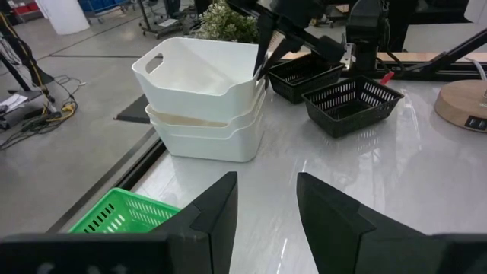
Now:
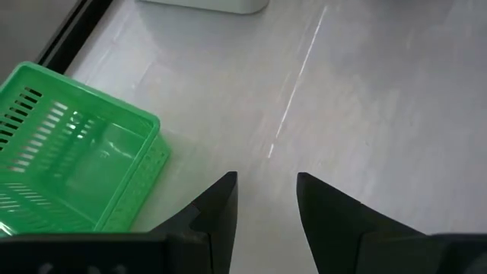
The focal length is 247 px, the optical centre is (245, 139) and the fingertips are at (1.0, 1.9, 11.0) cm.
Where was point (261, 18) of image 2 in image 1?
[253, 164]
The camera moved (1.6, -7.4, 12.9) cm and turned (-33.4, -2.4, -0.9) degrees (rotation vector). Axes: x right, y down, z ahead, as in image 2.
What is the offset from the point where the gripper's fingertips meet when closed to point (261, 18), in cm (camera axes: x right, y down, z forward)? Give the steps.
Same point in image 1: (253, 164)
Lens distortion: small
Without the rotation = (253, 164) rotated by (33.4, 2.4, 0.9) degrees = (266, 10)
Parallax in y = 10 - 18 = -8 px, too small to triangulate
Depth ≈ 26.5 cm
Right of the camera = (x - centre x) × depth / focal length = (261 - 245) × 26.5 / 247 = 1.7 cm
Down from the camera = (y - centre y) × depth / focal length = (18 - 139) × 26.5 / 247 = -13.0 cm
Offset = (right, down, depth) - fingertips = (1.7, -13.0, 26.5) - (1.0, 1.9, 11.0) = (0.7, -14.9, 15.5) cm
If I closed now, would that point be between the fingertips? no
